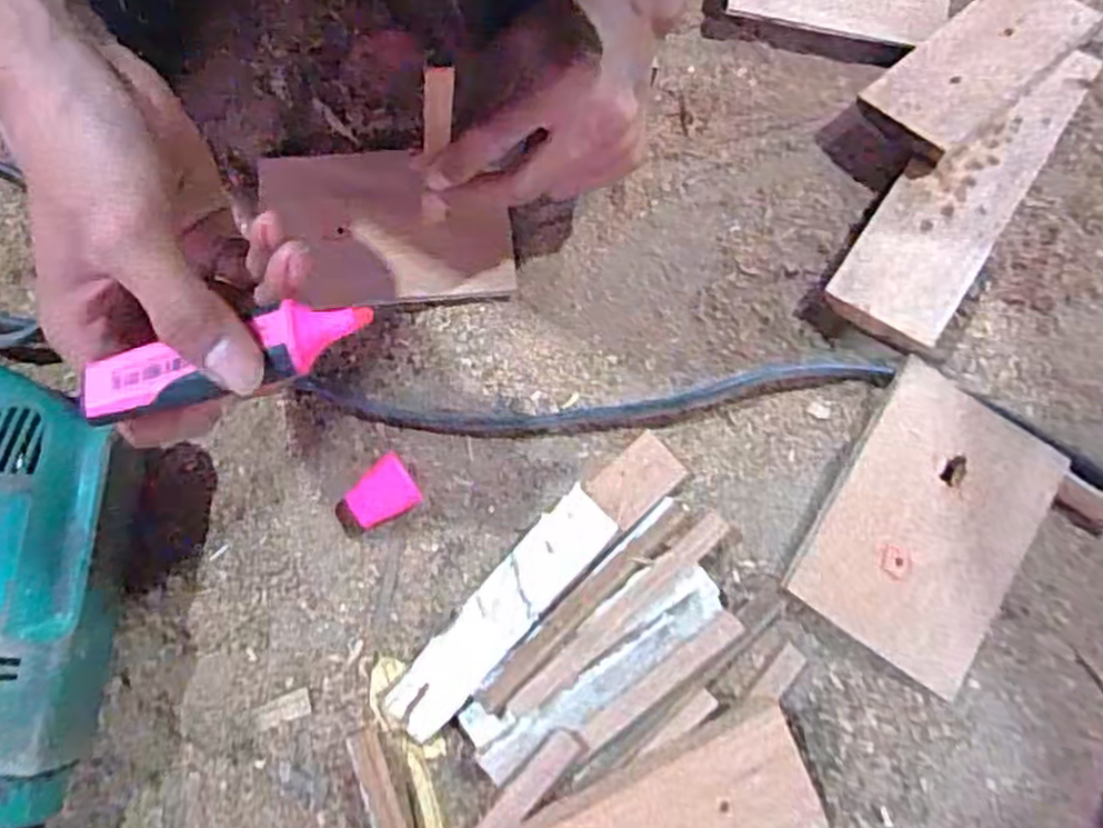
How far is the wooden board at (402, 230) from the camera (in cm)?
42.6
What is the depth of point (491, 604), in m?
0.365
